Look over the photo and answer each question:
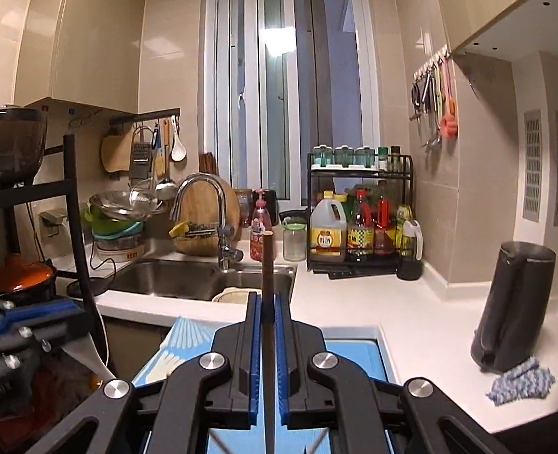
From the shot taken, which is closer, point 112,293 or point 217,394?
point 217,394

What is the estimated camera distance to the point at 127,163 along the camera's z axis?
4.248ft

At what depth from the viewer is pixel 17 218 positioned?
0.780 meters

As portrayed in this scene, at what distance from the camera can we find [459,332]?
0.627m

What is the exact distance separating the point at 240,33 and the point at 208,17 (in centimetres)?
18.1

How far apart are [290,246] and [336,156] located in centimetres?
39.3

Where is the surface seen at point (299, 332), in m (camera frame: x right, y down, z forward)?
(0.007, 0.035, 0.098)

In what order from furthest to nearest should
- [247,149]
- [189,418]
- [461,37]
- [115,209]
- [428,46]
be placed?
[247,149] > [115,209] > [428,46] > [461,37] > [189,418]

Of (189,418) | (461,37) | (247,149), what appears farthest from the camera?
(247,149)

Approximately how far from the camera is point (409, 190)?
1130 mm

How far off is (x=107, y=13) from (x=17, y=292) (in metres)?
1.104

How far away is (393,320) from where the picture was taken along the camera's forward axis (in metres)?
0.725

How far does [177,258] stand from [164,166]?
1.339ft

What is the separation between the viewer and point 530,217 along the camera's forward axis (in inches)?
25.22

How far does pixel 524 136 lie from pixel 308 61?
3.110 feet

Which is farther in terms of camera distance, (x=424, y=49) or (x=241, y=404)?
(x=424, y=49)

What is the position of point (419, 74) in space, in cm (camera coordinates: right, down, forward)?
(50.5, -53.9, 91.6)

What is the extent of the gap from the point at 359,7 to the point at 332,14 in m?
0.132

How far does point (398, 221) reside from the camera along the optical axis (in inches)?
43.28

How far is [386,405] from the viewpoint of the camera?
0.068 meters

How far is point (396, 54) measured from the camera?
109.4 centimetres

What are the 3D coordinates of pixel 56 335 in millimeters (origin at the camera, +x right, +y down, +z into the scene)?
(-117, 58, 124)

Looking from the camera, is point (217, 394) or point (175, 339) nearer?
point (217, 394)
